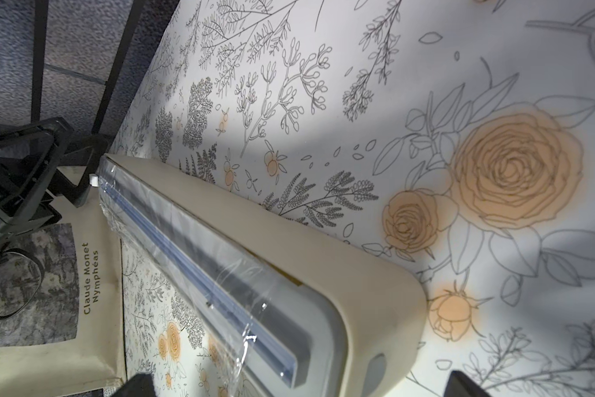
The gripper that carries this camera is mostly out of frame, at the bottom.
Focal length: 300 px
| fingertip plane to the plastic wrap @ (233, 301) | 4cm |
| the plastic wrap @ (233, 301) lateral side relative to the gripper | left |
